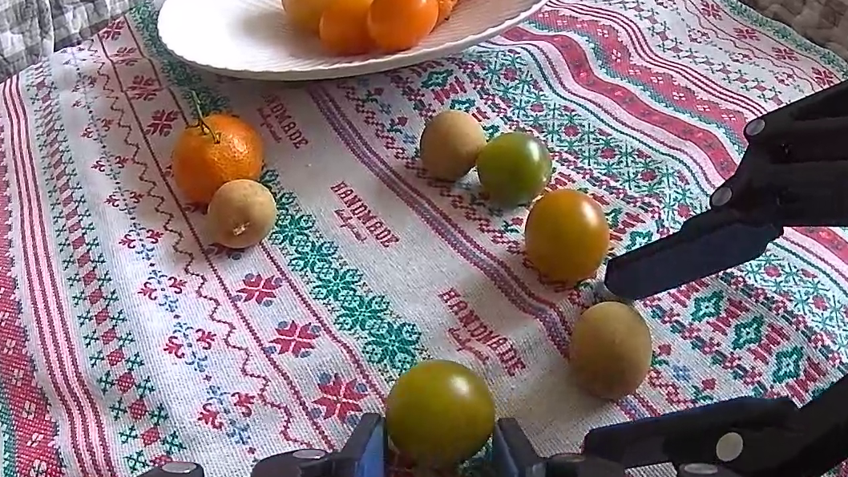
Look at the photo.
Operator: If you subtract the horizontal image position of the green tomato at pixel (x=440, y=414) from that of the orange fruit at pixel (x=217, y=150), measured from the left edge, is the result positive?
A) yes
B) no
Robot: B
Operator: If a person has spotted the orange fruit at pixel (x=217, y=150), is looking rightward in the picture the right advice for finding the green tomato at pixel (x=440, y=414)?
A) no
B) yes
Robot: B
Operator: Which vertical rule-of-thirds line is the white ribbed plate at pixel (x=222, y=20) farther from: left or right?
A) left
B) right
Robot: B
